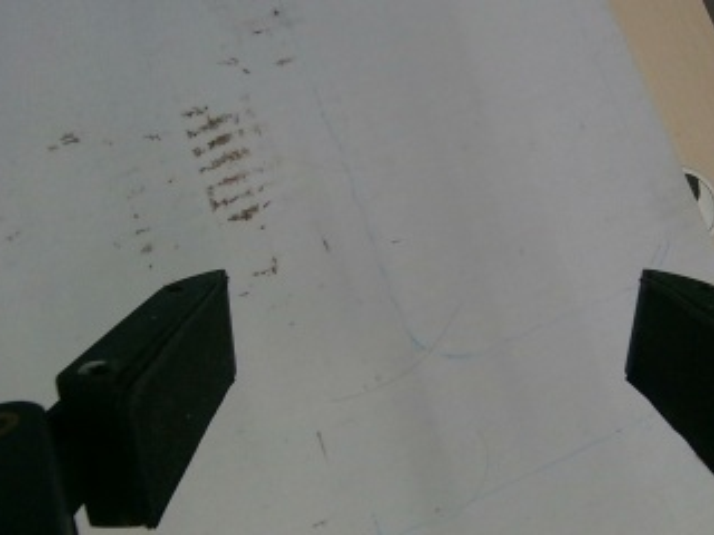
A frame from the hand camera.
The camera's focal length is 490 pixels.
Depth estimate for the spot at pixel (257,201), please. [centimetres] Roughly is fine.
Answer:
It's about 27 centimetres away.
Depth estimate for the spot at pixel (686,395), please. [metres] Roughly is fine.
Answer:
About 0.08 metres from the camera.
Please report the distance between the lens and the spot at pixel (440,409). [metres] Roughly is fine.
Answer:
0.27 metres or so.
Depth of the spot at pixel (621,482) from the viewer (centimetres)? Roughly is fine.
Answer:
About 27 centimetres from the camera.
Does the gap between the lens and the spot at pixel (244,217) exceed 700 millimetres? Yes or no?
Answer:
no
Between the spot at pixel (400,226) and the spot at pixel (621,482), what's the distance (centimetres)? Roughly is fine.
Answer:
About 19 centimetres, straight-line.
